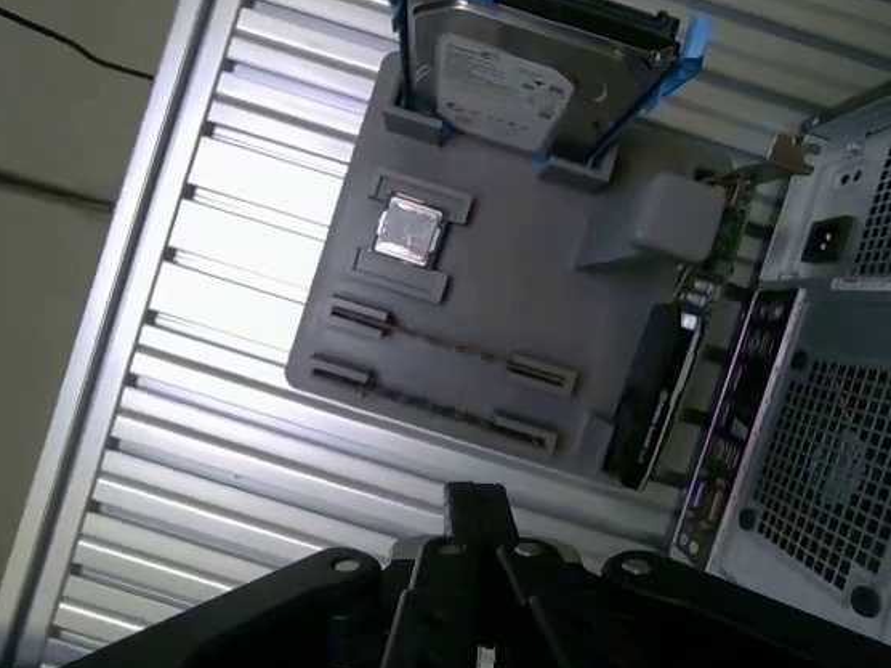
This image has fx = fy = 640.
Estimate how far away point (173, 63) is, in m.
0.37
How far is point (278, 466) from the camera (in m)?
0.38
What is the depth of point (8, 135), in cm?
116.2
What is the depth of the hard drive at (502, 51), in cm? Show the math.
Real size ≈ 9.7 cm
Edges: (410, 23), (644, 96)
Apparent size = √((644 - 410)² + (96 - 23)²) = 245 px
Distance from the camera = focal length × real size / apparent size = 640 × 9.7 / 245 = 25.3 cm
